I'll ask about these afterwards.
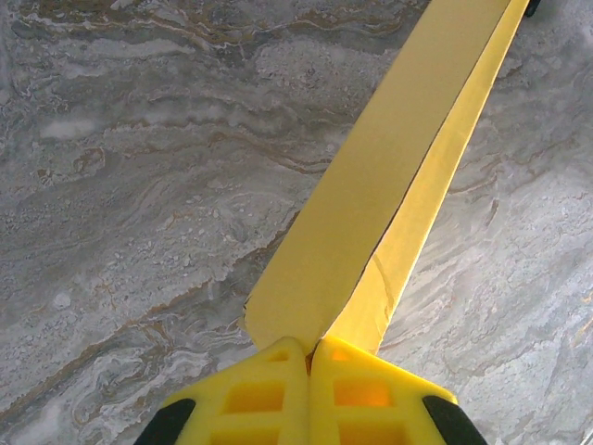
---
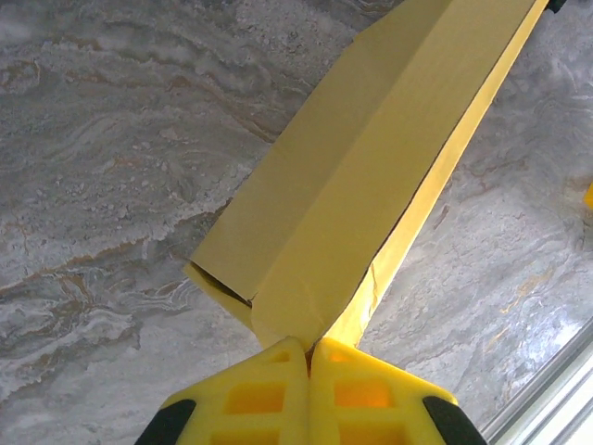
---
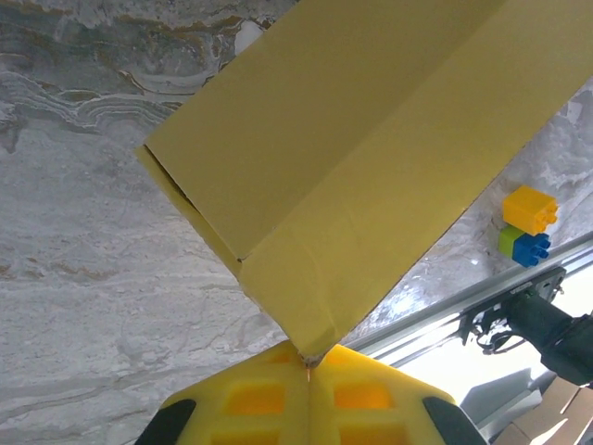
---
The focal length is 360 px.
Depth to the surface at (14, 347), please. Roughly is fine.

22 cm

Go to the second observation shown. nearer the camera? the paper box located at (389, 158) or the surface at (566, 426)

The paper box located at (389, 158)

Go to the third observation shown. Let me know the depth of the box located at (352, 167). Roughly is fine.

8 cm

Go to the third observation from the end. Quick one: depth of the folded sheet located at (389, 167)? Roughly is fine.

12 cm

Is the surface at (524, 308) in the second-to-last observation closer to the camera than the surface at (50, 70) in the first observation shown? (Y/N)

N

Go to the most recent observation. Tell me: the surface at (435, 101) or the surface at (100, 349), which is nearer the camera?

The surface at (435, 101)

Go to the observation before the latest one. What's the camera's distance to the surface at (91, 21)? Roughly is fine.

21 cm

